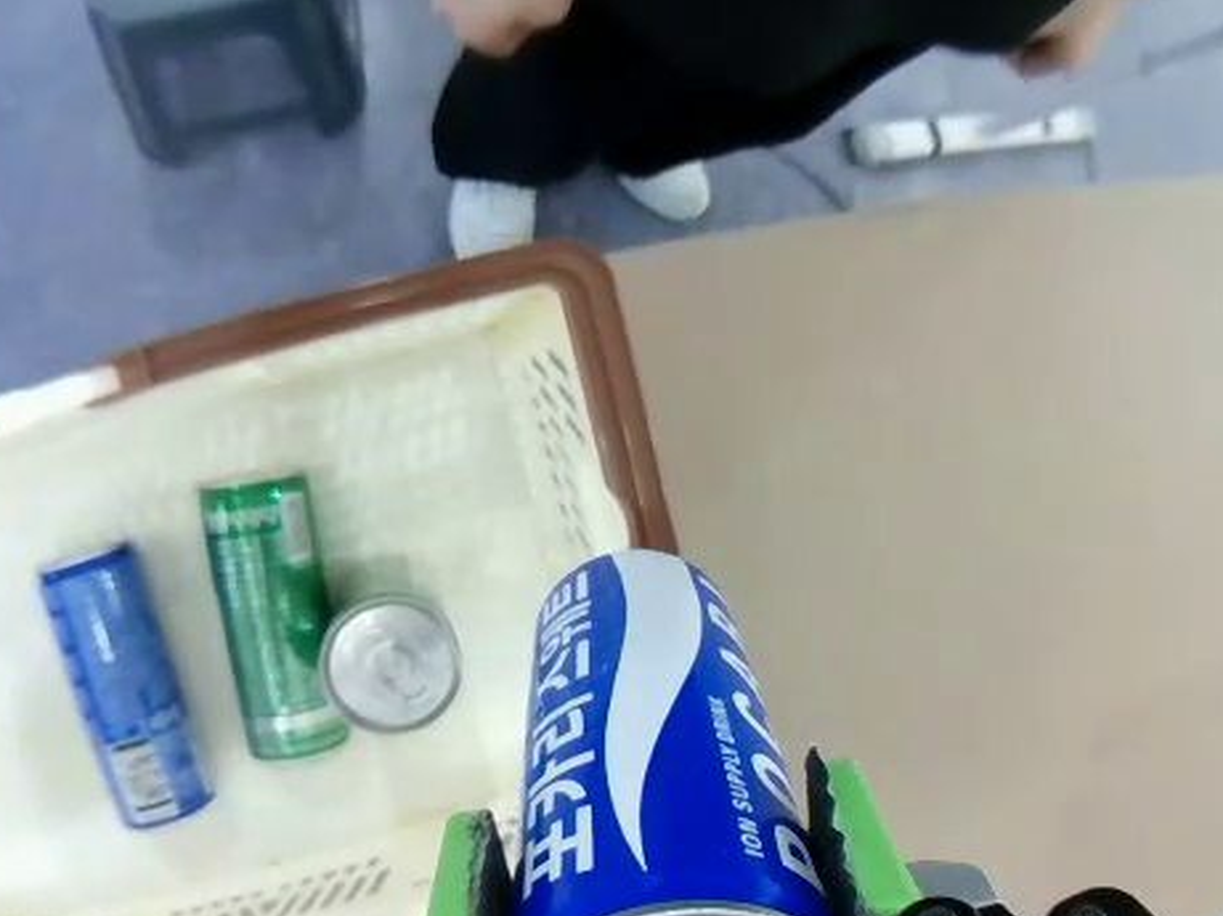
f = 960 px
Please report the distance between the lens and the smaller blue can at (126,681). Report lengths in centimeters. Close to 39.5cm.
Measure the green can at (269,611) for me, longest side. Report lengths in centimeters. close to 12.6cm
